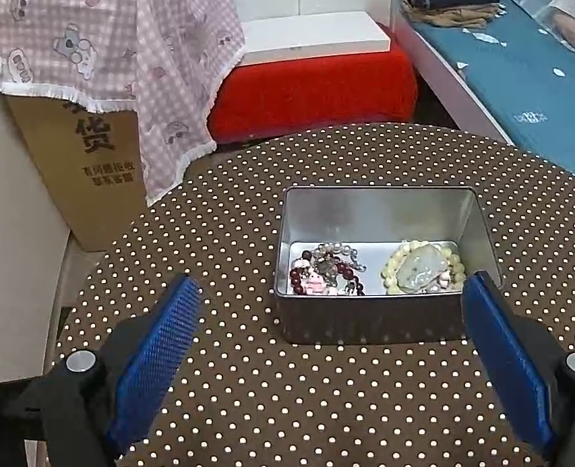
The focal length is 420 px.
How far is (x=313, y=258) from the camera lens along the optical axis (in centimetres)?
34.7

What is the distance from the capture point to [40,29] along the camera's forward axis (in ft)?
2.351

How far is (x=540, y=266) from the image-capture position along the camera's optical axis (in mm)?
322

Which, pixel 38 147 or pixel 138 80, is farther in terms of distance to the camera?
pixel 38 147

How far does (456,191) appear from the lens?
0.980ft

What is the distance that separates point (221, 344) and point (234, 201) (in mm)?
148

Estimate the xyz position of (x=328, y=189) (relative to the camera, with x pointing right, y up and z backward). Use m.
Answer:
(0.030, 0.032, -0.308)

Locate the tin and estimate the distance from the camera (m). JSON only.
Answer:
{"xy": [380, 319], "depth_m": 0.265}

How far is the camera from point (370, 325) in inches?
10.73

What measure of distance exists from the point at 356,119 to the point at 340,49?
0.914 ft

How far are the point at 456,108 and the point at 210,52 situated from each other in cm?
79.4

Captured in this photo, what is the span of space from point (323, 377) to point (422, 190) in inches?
6.14

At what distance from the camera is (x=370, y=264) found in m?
0.341

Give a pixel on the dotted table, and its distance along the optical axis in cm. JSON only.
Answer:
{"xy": [333, 447], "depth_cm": 25.1}

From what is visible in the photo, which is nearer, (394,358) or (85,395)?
(85,395)

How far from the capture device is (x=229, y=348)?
304mm

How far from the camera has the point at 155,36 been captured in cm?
75.4

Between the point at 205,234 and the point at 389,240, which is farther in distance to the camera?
the point at 205,234

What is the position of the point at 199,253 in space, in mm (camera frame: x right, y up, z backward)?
(-78, -19, -364)
